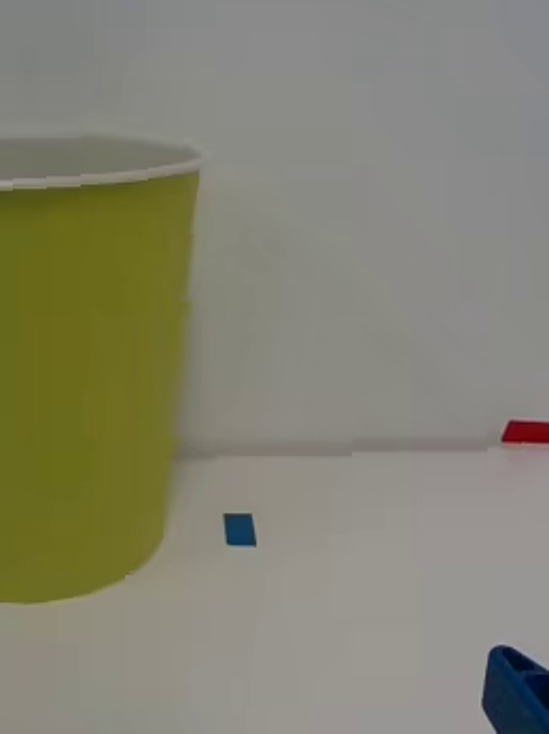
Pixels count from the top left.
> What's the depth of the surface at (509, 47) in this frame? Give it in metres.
0.551
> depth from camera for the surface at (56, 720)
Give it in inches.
14.4
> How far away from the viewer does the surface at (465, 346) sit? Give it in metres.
0.634
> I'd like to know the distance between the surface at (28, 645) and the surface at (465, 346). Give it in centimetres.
38.2
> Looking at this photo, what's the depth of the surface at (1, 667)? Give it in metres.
0.393
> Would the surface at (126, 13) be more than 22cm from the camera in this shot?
Yes
